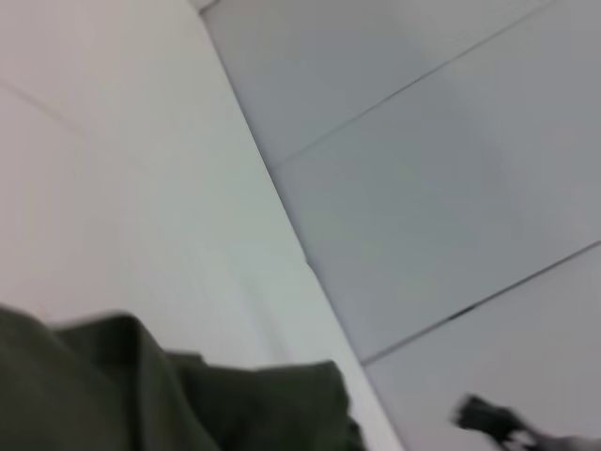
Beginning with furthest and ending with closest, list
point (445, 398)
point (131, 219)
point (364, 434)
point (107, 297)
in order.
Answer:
1. point (445, 398)
2. point (364, 434)
3. point (131, 219)
4. point (107, 297)

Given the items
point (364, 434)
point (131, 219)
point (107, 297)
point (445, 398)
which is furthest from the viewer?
point (445, 398)

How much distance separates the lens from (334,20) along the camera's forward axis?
102.0cm

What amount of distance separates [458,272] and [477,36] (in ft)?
1.255

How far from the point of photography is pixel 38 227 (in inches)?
13.89

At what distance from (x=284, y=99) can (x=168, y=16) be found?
0.238 metres

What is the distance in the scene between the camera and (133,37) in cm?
71.8

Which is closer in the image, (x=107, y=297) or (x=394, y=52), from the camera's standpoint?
(x=107, y=297)

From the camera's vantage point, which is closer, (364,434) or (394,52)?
(364,434)

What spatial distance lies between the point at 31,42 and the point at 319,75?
0.613 meters

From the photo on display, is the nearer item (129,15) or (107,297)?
(107,297)

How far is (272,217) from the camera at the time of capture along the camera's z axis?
2.926 ft

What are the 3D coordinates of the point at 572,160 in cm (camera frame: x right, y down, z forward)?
(40.2, -10.0, 83.6)

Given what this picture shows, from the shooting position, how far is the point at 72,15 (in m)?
0.575

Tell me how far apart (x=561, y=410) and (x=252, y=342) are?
48.0 centimetres

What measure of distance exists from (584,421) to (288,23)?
0.800 m

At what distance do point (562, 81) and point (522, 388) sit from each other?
0.454 m

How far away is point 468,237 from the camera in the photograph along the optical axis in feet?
2.848

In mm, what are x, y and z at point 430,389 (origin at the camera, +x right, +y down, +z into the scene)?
(201, 236, 847)

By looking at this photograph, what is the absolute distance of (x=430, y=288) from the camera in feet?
2.869

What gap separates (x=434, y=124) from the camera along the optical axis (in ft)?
3.021

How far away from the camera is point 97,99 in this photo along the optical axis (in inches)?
20.83

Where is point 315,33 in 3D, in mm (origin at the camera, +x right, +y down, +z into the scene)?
(37, -352, 1030)
